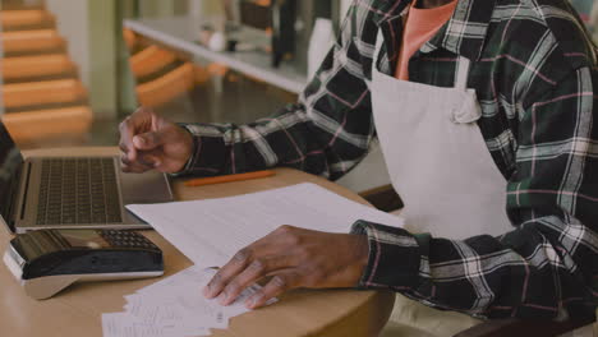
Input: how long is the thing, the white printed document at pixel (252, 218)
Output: around 32 centimeters
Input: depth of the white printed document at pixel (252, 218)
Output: around 142 centimeters
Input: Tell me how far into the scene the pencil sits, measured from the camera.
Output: around 158 centimeters
